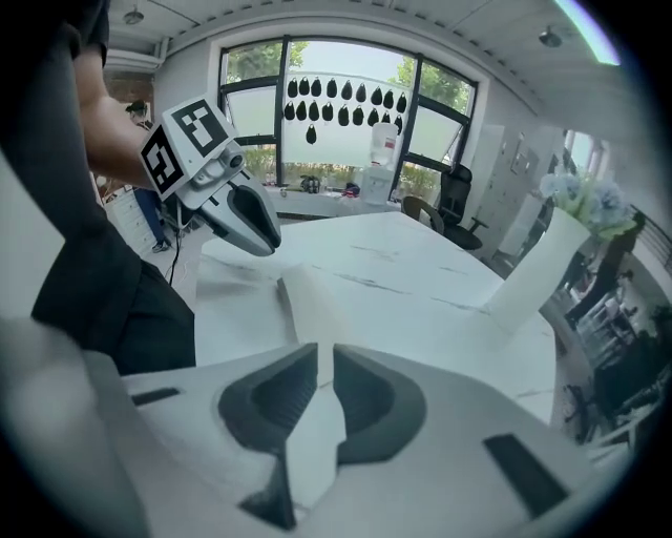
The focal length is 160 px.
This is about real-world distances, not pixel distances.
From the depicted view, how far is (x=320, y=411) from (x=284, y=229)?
1.231 ft

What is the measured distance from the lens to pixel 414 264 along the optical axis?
333mm

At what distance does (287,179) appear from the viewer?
216.3cm

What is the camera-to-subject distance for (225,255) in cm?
29.3

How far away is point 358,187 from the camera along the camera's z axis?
214.4 cm

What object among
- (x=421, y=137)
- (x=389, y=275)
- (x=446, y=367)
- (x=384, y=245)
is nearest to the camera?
(x=446, y=367)

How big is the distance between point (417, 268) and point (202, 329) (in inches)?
15.97

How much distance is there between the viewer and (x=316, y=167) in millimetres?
2064

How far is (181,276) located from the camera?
1362 mm

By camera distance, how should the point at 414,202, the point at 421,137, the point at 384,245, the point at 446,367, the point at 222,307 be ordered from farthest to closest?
the point at 421,137, the point at 414,202, the point at 384,245, the point at 222,307, the point at 446,367

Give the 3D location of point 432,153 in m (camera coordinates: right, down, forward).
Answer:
(1.553, -1.687, 1.793)

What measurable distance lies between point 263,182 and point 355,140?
4.846 feet

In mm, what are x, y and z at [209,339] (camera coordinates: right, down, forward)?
(-152, 94, 164)

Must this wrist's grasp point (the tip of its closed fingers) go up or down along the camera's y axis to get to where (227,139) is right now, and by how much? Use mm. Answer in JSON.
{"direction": "up", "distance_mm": 191}

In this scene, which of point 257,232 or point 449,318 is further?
point 449,318

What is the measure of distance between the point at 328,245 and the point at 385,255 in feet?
0.44

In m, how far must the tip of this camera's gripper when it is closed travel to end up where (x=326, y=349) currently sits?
0.07

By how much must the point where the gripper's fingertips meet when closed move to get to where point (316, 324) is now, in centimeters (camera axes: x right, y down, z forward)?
(-0.7, 1.9, 8.5)

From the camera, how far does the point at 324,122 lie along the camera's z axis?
5.406 ft

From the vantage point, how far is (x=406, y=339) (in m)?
0.19

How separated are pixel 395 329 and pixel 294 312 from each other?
5.60 inches

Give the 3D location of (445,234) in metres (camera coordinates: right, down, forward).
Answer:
(1.225, -0.336, 1.398)

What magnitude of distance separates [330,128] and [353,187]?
2.890 ft

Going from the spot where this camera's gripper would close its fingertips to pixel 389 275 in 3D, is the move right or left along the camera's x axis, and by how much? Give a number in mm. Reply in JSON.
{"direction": "right", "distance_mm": 126}

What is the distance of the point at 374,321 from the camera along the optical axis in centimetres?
21.5

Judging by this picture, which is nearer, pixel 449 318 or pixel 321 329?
pixel 321 329

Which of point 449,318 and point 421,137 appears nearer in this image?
point 449,318
